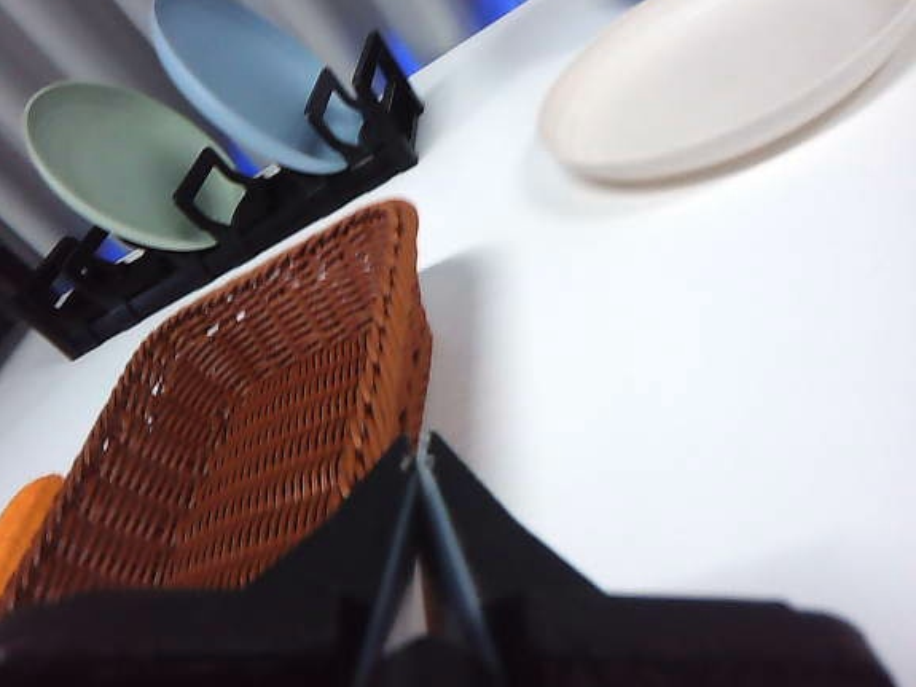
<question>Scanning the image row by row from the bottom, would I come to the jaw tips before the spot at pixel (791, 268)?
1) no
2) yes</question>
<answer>2</answer>
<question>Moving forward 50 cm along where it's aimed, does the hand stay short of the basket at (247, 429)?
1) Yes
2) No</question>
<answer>2</answer>
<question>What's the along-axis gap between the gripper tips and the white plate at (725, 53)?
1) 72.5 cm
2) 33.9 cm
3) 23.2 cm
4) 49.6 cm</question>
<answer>2</answer>
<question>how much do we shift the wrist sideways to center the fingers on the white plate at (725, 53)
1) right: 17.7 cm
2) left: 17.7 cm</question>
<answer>1</answer>
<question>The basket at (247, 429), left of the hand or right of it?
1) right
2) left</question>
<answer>2</answer>
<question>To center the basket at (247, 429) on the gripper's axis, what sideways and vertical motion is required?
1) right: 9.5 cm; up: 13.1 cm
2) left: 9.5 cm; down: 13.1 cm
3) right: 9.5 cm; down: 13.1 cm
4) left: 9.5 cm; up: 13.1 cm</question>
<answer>2</answer>
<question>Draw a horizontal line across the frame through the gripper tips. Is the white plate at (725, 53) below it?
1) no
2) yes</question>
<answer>1</answer>
